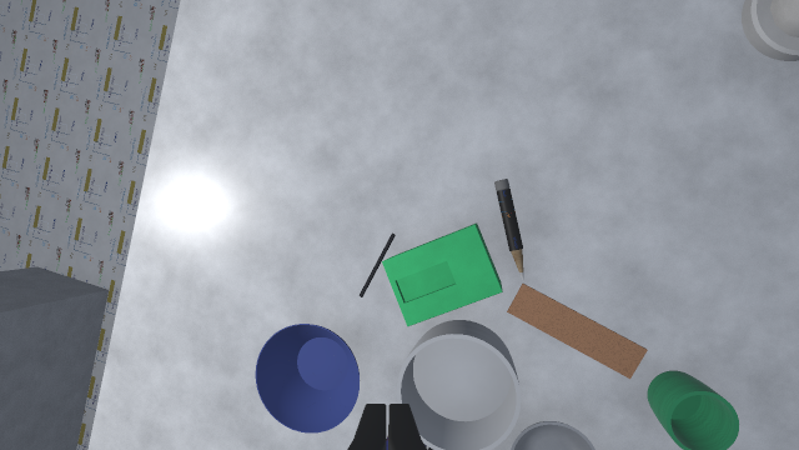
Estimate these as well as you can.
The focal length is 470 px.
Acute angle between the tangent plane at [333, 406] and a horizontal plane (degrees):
60°
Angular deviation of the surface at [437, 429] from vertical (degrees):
2°
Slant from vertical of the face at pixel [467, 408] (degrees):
90°
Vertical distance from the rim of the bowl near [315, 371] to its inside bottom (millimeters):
48 mm
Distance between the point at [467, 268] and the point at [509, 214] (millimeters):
82 mm
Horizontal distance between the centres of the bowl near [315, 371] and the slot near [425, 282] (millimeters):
164 mm
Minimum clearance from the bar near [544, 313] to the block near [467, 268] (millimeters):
20 mm
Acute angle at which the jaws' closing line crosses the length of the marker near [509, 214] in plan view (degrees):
77°
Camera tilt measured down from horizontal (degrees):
79°
